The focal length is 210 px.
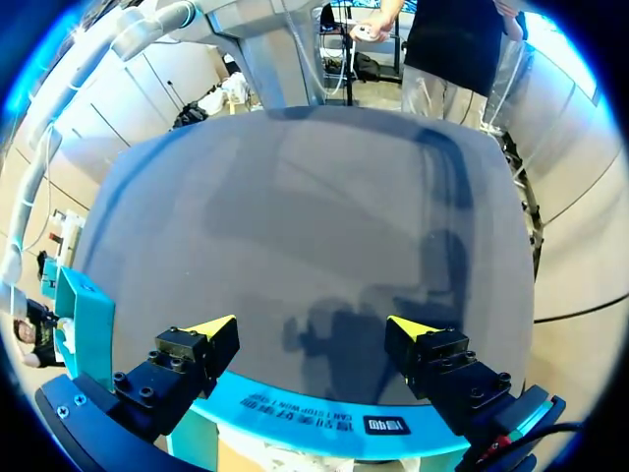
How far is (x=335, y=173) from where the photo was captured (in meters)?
0.389

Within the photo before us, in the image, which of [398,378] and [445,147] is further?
[445,147]

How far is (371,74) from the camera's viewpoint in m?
1.670

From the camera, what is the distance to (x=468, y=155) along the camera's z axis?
1.198 feet

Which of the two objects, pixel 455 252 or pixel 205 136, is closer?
pixel 455 252

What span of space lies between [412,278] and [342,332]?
0.448ft

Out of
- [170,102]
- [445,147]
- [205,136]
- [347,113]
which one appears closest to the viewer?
[445,147]

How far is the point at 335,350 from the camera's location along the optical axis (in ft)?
0.908

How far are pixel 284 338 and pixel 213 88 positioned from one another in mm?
3152

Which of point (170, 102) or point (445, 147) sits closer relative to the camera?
point (445, 147)

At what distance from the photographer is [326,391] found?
25.3 centimetres

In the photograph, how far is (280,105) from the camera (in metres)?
0.776

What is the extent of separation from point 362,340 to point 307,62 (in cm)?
94.3

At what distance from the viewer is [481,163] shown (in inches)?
13.92

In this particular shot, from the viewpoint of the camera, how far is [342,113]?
457mm

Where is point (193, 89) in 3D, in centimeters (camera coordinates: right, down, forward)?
(-153.8, -194.1, 180.8)

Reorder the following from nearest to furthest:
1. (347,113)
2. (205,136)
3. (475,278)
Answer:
(475,278) → (347,113) → (205,136)

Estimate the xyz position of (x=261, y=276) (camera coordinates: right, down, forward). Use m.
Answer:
(-0.084, 0.060, 0.335)

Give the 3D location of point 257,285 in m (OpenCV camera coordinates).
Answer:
(-0.092, 0.074, 0.330)

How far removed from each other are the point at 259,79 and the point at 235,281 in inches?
32.12

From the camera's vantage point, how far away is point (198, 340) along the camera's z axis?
0.227ft

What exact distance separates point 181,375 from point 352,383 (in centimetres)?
28.1

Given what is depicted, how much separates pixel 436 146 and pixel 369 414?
53.5 centimetres
